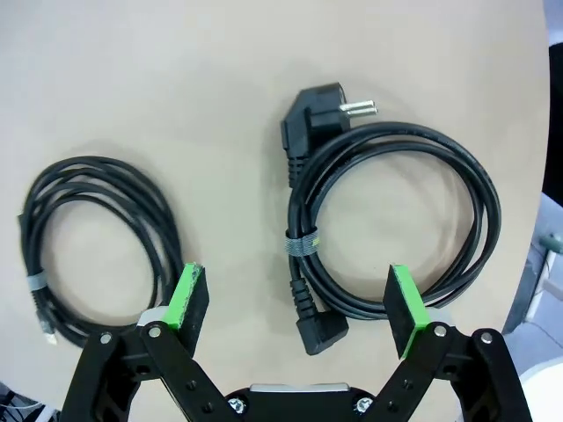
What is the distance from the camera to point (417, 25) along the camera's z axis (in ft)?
0.580

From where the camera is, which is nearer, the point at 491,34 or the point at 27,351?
the point at 491,34

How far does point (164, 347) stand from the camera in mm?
88

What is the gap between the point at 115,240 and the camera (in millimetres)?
212

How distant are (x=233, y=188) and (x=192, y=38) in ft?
0.345

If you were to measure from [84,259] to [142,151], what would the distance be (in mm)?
101

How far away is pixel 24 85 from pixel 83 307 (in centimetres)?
19.3

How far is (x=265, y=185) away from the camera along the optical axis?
0.670 ft

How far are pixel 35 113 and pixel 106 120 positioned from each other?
72 mm

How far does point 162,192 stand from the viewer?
0.204m

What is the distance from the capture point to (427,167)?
0.667 feet

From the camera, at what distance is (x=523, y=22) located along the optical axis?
0.558ft

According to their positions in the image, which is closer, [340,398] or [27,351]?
[340,398]

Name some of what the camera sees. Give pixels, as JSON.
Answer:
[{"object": "plug-ended cable", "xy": [308, 124]}]

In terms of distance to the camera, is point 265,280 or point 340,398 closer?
point 340,398

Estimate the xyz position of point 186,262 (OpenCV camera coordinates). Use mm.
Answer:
(-69, 30, 217)

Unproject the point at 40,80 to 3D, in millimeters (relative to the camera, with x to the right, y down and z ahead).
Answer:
(-189, -109, 177)

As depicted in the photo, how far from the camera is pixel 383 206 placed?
0.210 metres
